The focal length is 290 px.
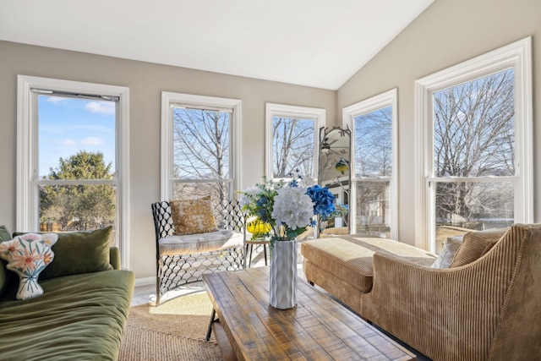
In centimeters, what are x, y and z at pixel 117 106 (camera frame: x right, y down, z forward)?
(-167, -81, 321)

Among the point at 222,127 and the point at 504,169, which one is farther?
the point at 222,127

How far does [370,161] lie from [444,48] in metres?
1.46

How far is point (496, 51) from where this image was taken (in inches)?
91.0

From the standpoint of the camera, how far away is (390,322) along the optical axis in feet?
6.17

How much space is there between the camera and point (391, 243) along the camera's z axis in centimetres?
288

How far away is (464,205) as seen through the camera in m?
2.66

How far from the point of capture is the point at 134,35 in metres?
2.86

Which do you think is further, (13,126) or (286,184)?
(13,126)

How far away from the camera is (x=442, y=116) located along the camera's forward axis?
2.87 meters

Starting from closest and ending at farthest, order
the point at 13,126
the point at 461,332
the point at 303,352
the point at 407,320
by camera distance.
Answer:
1. the point at 303,352
2. the point at 461,332
3. the point at 407,320
4. the point at 13,126

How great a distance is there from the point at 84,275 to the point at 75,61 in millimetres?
2176

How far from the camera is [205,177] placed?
143 inches

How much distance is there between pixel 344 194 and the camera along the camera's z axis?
13.2 feet

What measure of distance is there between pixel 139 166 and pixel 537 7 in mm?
3670

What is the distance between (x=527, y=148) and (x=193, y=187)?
125 inches

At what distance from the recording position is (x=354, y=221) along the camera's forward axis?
400 cm

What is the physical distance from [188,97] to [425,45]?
259cm

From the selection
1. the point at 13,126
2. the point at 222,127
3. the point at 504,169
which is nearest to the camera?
the point at 504,169

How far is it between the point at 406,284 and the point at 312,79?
2971 mm

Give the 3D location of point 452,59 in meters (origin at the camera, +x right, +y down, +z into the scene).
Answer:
(1.65, -1.10, 2.67)

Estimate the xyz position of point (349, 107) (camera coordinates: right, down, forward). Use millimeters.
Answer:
(1072, -986, 3996)
